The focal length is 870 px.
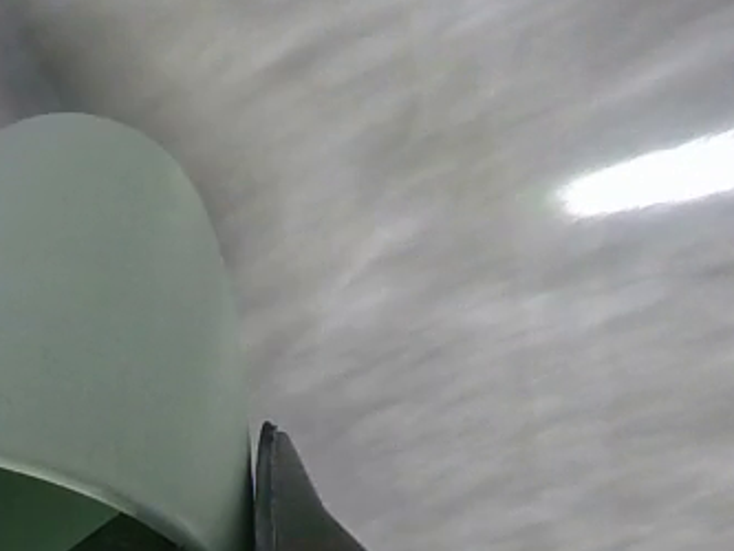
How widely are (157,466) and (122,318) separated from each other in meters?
0.025

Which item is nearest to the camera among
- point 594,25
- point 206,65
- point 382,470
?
point 594,25

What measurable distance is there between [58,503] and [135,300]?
5.1cm

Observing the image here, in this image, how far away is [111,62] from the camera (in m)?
0.408

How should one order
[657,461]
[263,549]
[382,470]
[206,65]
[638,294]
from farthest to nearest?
[382,470] > [206,65] > [657,461] > [638,294] > [263,549]

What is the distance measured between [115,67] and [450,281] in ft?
0.642

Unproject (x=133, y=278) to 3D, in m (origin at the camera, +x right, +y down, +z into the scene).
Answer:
(-0.034, 0.000, 0.122)

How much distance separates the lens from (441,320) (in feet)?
1.164

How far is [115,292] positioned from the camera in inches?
4.63

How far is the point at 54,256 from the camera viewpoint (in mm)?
117

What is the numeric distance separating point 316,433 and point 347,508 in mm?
58

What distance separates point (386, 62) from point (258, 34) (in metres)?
0.061

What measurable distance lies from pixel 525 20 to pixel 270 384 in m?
0.279

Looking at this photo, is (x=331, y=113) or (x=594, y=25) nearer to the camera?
(x=594, y=25)

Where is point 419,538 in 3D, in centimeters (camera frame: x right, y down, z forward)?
(2.8, 14.3, 46.7)

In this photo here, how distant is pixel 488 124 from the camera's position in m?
0.286

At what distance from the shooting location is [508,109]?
27.9cm

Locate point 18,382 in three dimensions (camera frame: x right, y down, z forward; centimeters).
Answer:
(-4.0, 1.2, 9.5)

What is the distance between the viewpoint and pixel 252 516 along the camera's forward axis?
0.322 feet

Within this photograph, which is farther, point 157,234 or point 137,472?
point 157,234

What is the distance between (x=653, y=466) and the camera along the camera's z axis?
0.321m

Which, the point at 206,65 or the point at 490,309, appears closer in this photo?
the point at 490,309

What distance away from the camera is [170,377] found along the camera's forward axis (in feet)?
0.367
